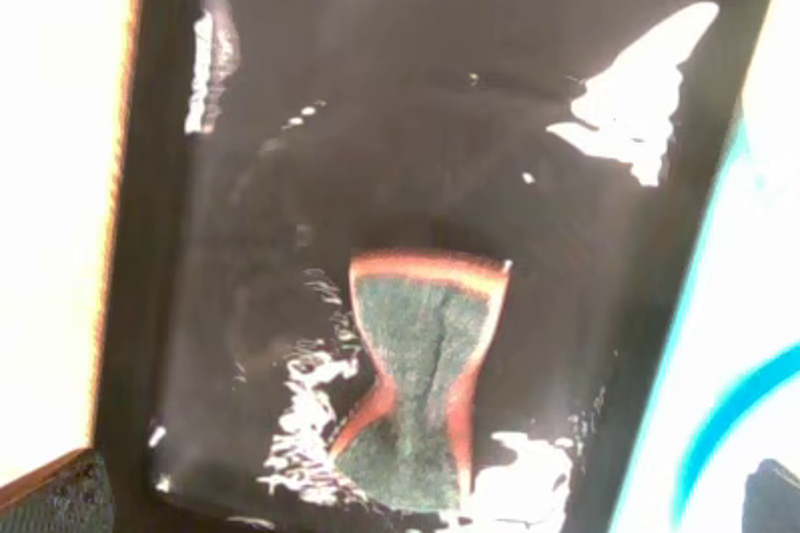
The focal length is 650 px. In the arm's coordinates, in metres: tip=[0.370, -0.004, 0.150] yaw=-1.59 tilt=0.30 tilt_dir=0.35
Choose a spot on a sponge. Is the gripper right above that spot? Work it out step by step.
Sponge: at (428, 293)
Spot straight below the gripper: (468, 289)
Error right in the image: about -0.014 m
Error up in the image: about -0.002 m
Image right, in the arm's axes = (cos(yaw), sin(yaw)) = (cos(-1.59), sin(-1.59)) = (-0.019, -1.000)
Image up, in the arm's axes = (-sin(yaw), cos(yaw)) = (1.000, -0.019)
Move = error right * image right + error up * image up = -0.014 * (-0.019, -1.000) + (-0.002) * (1.000, -0.019) = (-0.002, 0.014) m
Target = tip + move = (0.370, -0.004) + (-0.002, 0.014) = (0.368, 0.010) m
Distance to move = sqrt((-0.002)^2 + 0.014^2) = 0.014 m
Lined up (within 0.02 m)? 0.014 < 0.02, so yes
